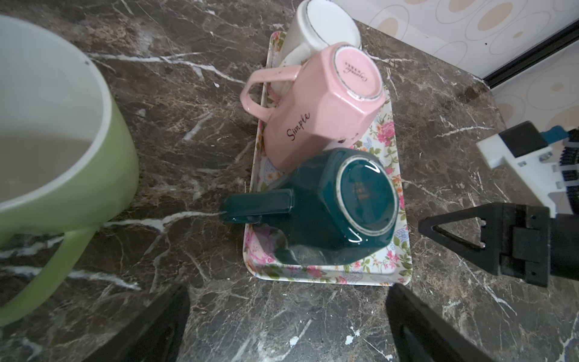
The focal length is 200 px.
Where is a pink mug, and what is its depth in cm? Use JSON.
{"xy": [323, 106], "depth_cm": 15.0}
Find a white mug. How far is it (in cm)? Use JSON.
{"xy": [316, 31], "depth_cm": 19.9}
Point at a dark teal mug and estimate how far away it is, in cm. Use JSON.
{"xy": [338, 207], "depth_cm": 10.8}
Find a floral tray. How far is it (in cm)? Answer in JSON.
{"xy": [313, 275], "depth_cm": 20.7}
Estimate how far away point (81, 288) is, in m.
0.146
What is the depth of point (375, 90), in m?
0.156
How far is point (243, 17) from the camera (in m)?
0.284
